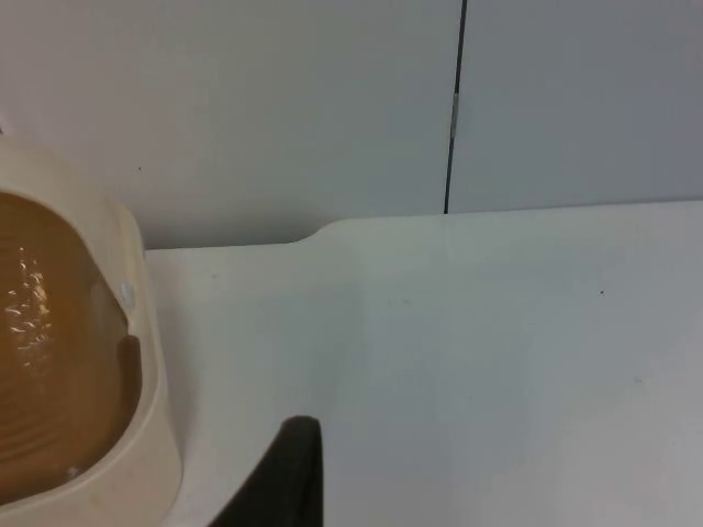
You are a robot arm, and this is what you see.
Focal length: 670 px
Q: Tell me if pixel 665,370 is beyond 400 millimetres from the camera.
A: Yes.
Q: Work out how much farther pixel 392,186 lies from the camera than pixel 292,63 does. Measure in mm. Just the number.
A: 106
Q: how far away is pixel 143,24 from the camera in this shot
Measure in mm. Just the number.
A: 512
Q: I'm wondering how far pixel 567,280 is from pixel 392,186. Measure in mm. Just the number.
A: 185
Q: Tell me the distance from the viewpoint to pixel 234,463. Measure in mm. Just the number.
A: 512
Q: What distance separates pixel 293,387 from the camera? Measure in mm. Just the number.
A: 553
